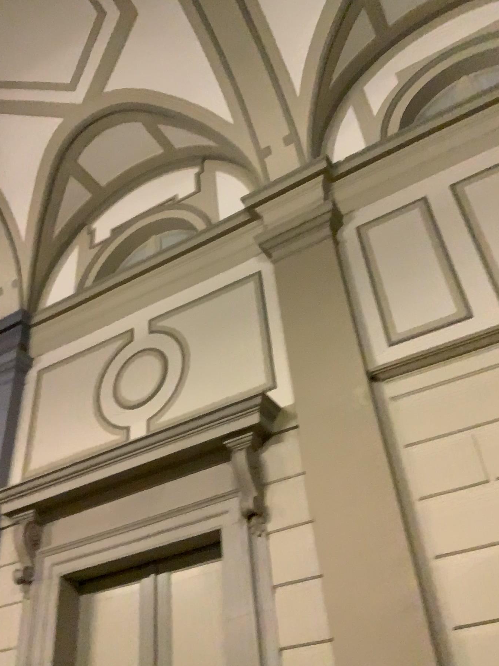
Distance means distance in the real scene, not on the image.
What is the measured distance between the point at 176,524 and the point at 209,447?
0.61m

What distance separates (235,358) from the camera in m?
4.97

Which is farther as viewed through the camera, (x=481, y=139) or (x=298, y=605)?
(x=481, y=139)

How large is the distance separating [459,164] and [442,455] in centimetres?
240

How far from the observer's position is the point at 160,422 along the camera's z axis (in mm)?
4980

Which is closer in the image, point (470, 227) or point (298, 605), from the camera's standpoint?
point (298, 605)

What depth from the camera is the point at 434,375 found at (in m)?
3.93

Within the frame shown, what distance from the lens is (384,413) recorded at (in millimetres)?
3938

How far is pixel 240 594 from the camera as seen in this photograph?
4.08 metres

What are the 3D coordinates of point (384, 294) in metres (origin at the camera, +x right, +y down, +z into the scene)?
(1.01, -0.29, 4.46)

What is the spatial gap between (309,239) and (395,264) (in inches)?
31.2

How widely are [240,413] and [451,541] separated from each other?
5.33 feet

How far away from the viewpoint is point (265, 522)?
4.00 meters

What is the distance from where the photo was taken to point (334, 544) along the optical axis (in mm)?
3611

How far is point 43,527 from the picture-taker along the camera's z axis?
500 cm

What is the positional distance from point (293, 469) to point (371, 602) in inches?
41.0

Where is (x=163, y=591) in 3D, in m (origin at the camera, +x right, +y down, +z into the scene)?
(-0.65, 1.94, 4.48)

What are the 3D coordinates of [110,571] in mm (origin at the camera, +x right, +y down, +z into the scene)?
(-1111, 1906, 4756)

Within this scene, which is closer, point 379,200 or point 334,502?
point 334,502

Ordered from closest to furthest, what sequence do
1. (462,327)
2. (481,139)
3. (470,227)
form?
(462,327), (470,227), (481,139)

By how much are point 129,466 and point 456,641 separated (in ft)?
8.42

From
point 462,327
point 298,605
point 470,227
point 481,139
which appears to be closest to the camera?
point 298,605

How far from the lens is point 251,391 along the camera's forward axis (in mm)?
4352
